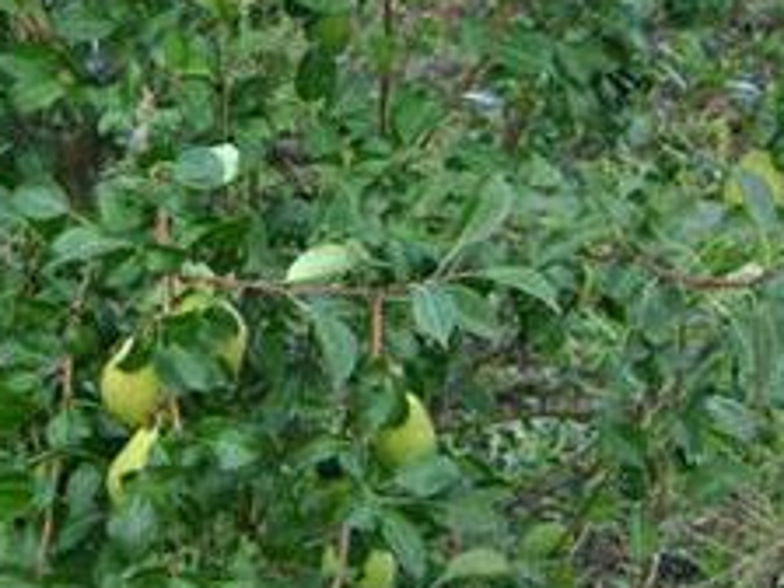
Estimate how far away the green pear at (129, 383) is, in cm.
129.3
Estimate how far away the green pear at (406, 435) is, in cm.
139.6
